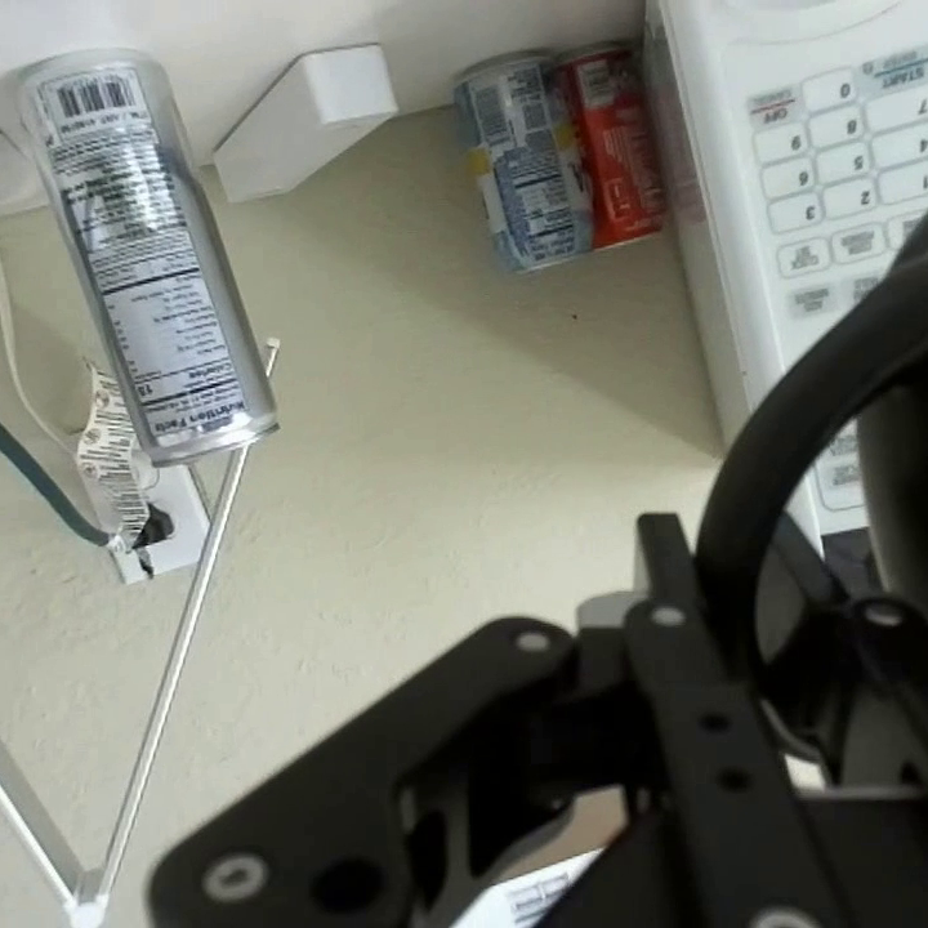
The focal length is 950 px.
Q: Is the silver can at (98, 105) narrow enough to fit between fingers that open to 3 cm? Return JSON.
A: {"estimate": false}
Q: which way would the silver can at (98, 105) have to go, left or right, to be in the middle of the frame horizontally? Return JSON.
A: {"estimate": "right"}
